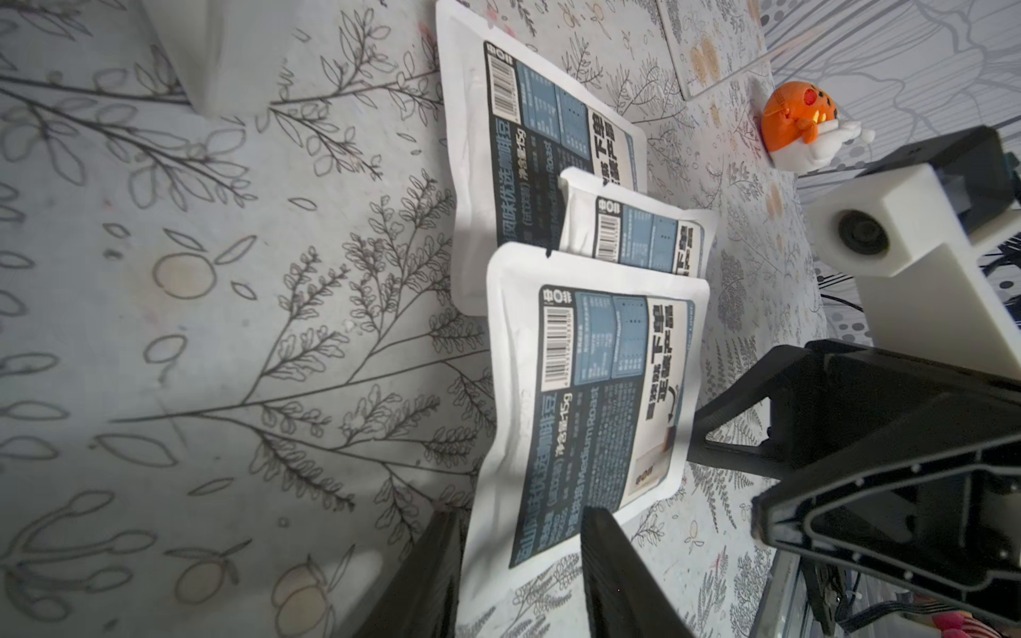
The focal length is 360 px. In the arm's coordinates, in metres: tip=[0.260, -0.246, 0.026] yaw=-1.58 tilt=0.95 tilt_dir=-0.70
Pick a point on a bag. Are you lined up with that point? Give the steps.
Bag: at (625, 229)
Spot straight below the gripper: (511, 522)
Offset right in the picture ≈ 0.038 m
Offset up in the picture ≈ 0.085 m
Picture right, in the arm's axes = (cos(yaw), sin(yaw)) = (cos(-1.58), sin(-1.58)) = (-0.009, -1.000)
Picture up, in the arm's axes = (-sin(yaw), cos(yaw)) = (1.000, -0.009)
Move = offset right * picture right + offset up * picture up = 0.038 * (-0.009, -1.000) + 0.085 * (1.000, -0.009) = (0.085, -0.039) m
New position = tip + move = (0.260, -0.246) + (0.085, -0.039) = (0.345, -0.285) m
Length of the move = sqrt(0.085^2 + (-0.039)^2) = 0.094 m
Lined up (within 0.02 m)? 0.094 >= 0.02, so no
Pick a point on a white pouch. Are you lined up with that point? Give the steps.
White pouch: at (526, 123)
Spot straight below the gripper: (511, 522)
Offset right in the picture ≈ 0.010 m
Offset up in the picture ≈ 0.123 m
Picture right, in the arm's axes = (cos(yaw), sin(yaw)) = (cos(-1.58), sin(-1.58)) = (-0.009, -1.000)
Picture up, in the arm's axes = (-sin(yaw), cos(yaw)) = (1.000, -0.009)
Move = offset right * picture right + offset up * picture up = 0.010 * (-0.009, -1.000) + 0.123 * (1.000, -0.009) = (0.123, -0.011) m
New position = tip + move = (0.260, -0.246) + (0.123, -0.011) = (0.383, -0.257) m
Length of the move = sqrt(0.123^2 + (-0.011)^2) = 0.123 m
Lined up (within 0.02 m)? 0.123 >= 0.02, so no
